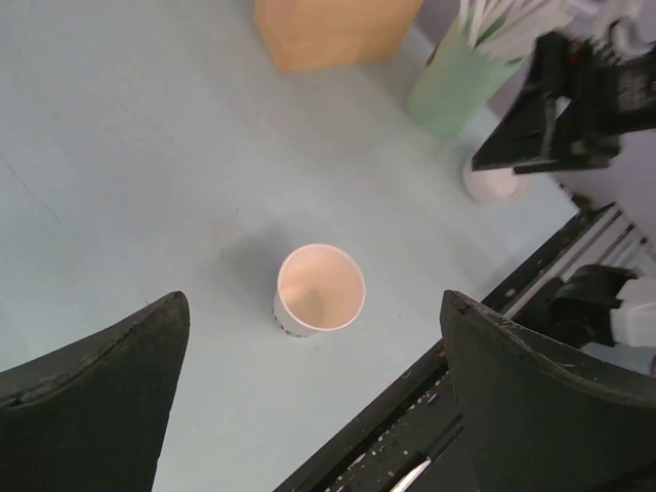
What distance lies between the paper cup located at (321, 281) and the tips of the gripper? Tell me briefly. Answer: The separation between the fingertips and the paper cup located at (321, 281) measures 35 cm.
